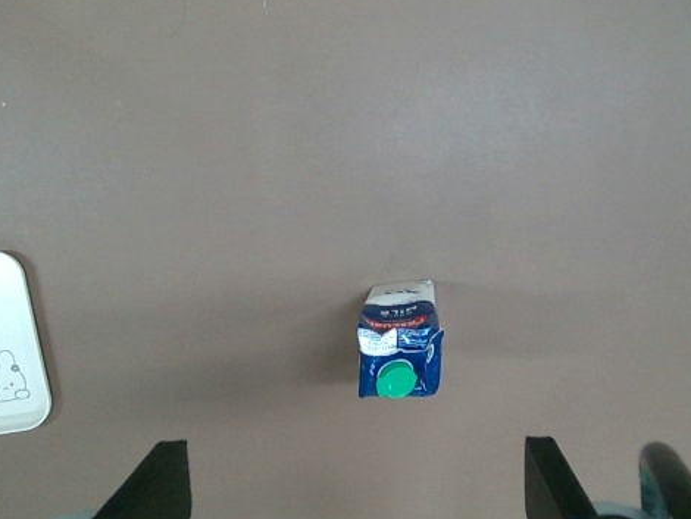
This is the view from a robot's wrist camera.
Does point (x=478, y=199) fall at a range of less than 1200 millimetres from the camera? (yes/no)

yes

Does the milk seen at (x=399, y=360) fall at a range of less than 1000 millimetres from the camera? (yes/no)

yes

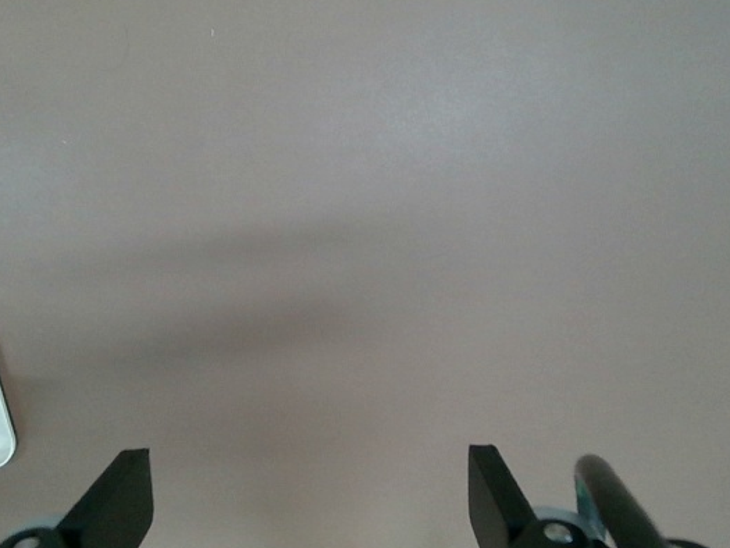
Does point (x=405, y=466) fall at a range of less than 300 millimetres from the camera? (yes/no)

no

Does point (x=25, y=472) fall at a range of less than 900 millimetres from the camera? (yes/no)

yes

